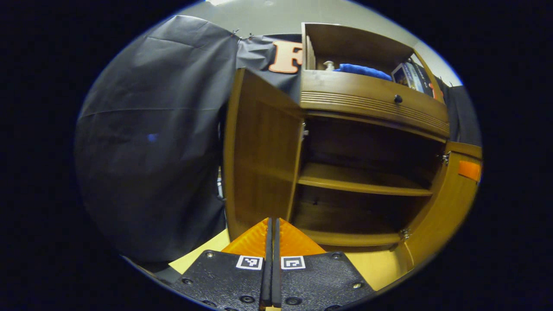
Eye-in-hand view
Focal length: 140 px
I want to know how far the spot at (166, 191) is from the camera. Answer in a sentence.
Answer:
The camera sees the spot at (166, 191) at a depth of 16.6 inches.
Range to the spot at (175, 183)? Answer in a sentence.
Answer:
The spot at (175, 183) lies at roughly 18.0 inches from the camera.
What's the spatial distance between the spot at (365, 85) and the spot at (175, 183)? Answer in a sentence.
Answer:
The spot at (365, 85) and the spot at (175, 183) are 30.6 inches apart.
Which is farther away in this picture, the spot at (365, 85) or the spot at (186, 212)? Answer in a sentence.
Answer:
As for the spot at (365, 85) and the spot at (186, 212), the farther away is the spot at (186, 212).
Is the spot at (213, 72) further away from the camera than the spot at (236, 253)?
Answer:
Yes.
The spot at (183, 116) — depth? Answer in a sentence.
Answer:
The camera sees the spot at (183, 116) at a depth of 16.5 inches.
